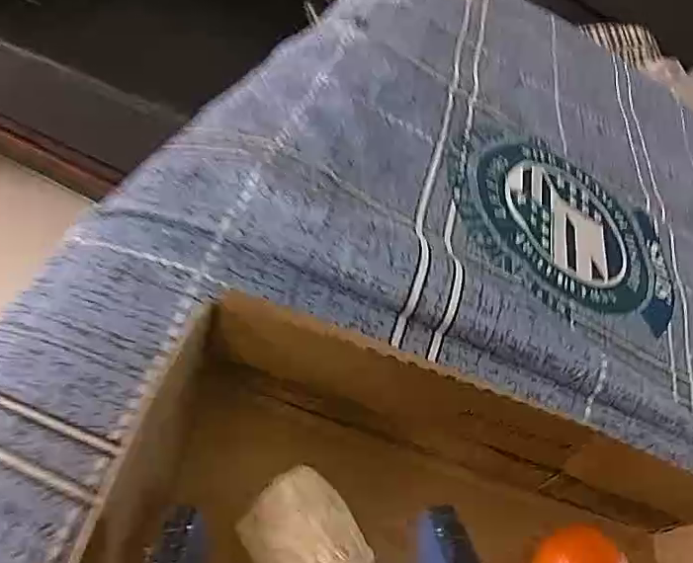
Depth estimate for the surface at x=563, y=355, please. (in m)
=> Maybe 0.230 m.
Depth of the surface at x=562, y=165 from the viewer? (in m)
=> The depth is 0.355 m.
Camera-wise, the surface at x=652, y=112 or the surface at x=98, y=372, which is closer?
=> Pretty sure it's the surface at x=98, y=372.
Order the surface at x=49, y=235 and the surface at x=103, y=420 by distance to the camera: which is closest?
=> Looks like the surface at x=103, y=420.
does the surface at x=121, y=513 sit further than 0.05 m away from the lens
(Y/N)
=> Y
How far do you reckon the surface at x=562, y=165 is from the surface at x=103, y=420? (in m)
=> approx 0.302 m
